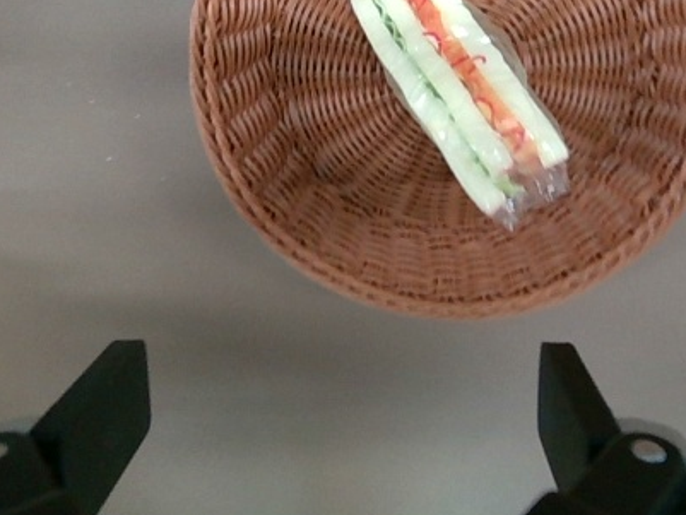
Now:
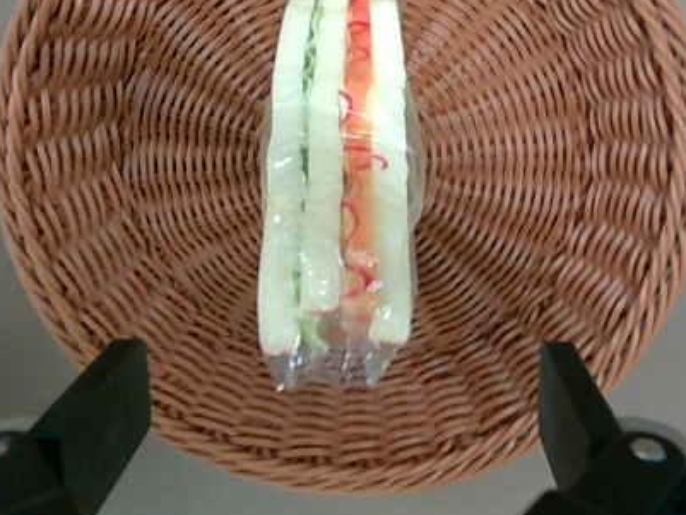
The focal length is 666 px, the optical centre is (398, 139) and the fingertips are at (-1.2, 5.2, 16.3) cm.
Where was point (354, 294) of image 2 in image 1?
[518, 148]
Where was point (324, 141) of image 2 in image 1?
[436, 70]
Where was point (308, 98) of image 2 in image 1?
[407, 50]
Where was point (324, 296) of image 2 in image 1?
[501, 161]
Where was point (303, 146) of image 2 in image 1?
[426, 82]
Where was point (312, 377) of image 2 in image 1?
[525, 209]
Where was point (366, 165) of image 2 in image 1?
[472, 67]
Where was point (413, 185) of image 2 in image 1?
[510, 59]
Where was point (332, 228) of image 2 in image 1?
[478, 118]
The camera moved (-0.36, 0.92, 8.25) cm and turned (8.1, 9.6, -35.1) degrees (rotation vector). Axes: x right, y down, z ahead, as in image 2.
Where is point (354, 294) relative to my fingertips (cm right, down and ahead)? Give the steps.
In image 1: (518, 148)
Lens distortion: small
Without the rotation = (518, 148) rotated by (-8.1, -9.6, 35.1) degrees = (358, 271)
Shift in y = 271 − 294 = -23 px
Pixels from centre = 271 − 139 = 132 px
Depth = (focal length × move down − pixels from centre × move ahead) / shift = (666 × 0.92 − 132 × 8.25) / (-23) = (612.72 − 1089) / (-23) = -476.28 / (-23) = 20.7 cm
Right of the camera = (x − centre x) × depth / focal length = (354 − 398) × 20.7 / 666 = -1.4 cm
Down from the camera = (y − centre y) × depth / focal length = (294 − 139) × 20.7 / 666 = 4.8 cm
From the fingertips = (right, down, depth) − fingertips = (-1.4, 4.8, 20.7) − (-1.2, 5.2, 16.3) = (-0.2, -0.4, 4.4) cm
If I closed now, would that point be between the fingertips? no
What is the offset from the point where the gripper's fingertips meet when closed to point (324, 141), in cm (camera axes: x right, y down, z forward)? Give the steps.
In image 1: (436, 70)
Lens distortion: small
Without the rotation = (436, 70) rotated by (-8.1, -9.6, 35.1) degrees = (336, 160)
Shift in y = 160 − 141 = 19 px
Pixels from centre = 160 − 139 = 21 px
Depth = (focal length × move down − pixels from centre × move ahead) / shift = (666 × 0.92 − 21 × 8.25) / 19 = (612.72 − 173.25) / 19 = 439.47 / 19 = 23.1 cm
Right of the camera = (x − centre x) × depth / focal length = (324 − 398) × 23.1 / 666 = -2.6 cm
Down from the camera = (y − centre y) × depth / focal length = (141 − 139) × 23.1 / 666 = 0.1 cm
From the fingertips = (right, down, depth) − fingertips = (-2.6, 0.1, 23.1) − (-1.2, 5.2, 16.3) = (-1.4, -5.1, 6.8) cm
If I closed now, would that point be between the fingertips? no
